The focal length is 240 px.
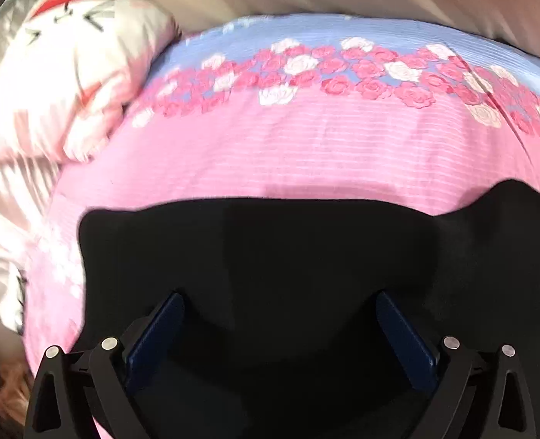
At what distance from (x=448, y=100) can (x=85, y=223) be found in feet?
1.15

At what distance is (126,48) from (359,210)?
1.356ft

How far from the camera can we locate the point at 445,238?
11.5 centimetres

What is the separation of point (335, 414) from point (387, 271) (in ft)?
0.28

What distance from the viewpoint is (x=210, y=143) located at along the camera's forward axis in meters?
0.22

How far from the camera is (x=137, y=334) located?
7.6cm

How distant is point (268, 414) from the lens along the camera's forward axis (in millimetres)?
104

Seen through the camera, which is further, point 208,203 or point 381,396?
point 208,203

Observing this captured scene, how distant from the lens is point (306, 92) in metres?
0.20

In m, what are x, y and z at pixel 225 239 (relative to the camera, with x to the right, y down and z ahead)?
(-0.026, 0.011, 0.139)

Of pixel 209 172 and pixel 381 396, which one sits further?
pixel 209 172

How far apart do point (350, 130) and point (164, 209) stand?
0.15m

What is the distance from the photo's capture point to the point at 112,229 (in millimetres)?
157

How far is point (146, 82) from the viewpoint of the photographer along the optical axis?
0.34 meters

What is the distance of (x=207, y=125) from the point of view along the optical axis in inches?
9.11

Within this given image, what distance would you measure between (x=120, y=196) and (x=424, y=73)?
1.163 feet

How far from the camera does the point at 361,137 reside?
167 mm

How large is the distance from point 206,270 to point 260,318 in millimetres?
42

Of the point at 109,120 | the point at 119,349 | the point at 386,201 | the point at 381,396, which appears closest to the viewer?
the point at 119,349

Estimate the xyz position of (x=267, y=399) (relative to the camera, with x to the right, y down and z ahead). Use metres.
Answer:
(-0.003, 0.101, 0.108)

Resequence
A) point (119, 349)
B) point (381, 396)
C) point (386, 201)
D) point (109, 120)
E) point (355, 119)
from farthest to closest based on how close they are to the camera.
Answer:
point (109, 120), point (355, 119), point (386, 201), point (381, 396), point (119, 349)

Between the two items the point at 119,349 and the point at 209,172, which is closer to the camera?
the point at 119,349

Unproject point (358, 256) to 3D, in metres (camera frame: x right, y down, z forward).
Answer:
(0.047, 0.020, 0.122)
